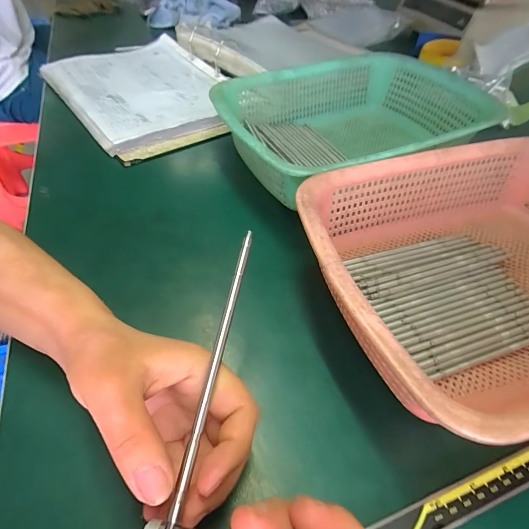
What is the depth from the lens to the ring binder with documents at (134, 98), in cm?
52.4
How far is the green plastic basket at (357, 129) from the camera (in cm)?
40.7
